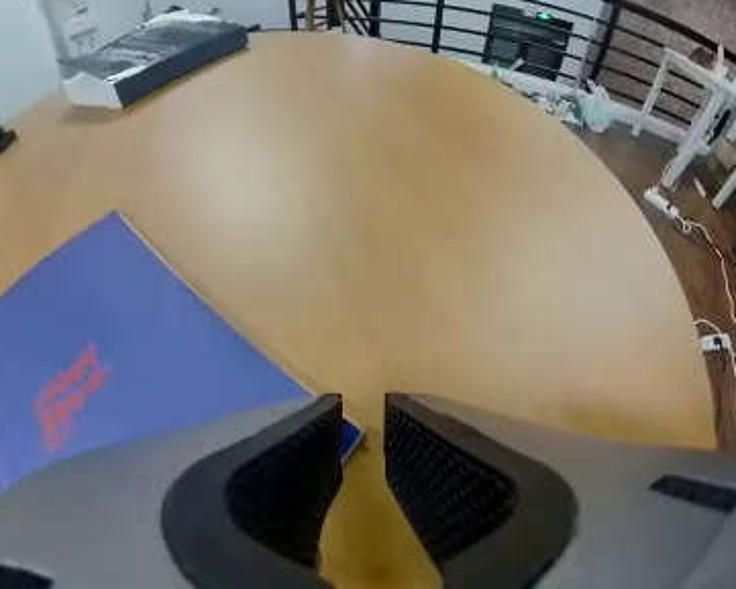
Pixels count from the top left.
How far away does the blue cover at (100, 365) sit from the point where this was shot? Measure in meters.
Approx. 0.120 metres.
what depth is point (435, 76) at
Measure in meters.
Approx. 0.323 metres.
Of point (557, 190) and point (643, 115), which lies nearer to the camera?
Point (557, 190).
